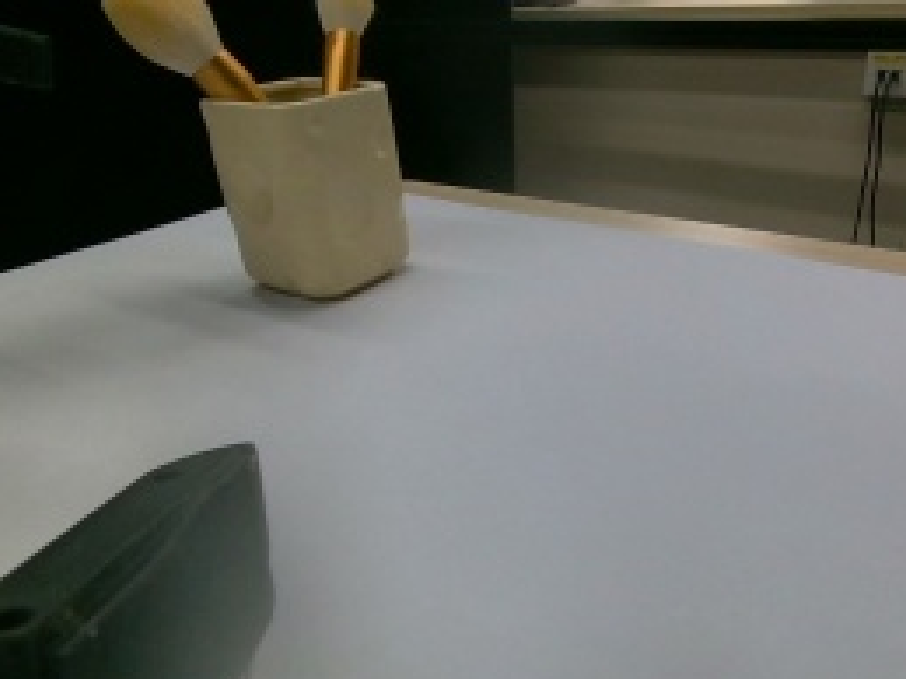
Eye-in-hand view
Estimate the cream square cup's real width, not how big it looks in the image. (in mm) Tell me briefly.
Roughly 96 mm.
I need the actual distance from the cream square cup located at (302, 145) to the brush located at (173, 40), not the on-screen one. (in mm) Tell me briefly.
Close to 79 mm.
